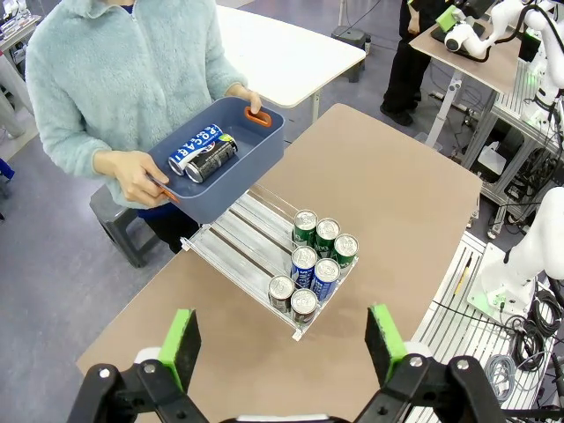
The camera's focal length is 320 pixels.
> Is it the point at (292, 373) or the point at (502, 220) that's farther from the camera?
the point at (502, 220)
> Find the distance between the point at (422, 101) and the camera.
8.4 ft
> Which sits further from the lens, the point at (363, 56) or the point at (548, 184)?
the point at (548, 184)
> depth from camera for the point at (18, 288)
5.2 ft
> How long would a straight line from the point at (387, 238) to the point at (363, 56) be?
3.1 ft
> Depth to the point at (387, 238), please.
2.7 ft
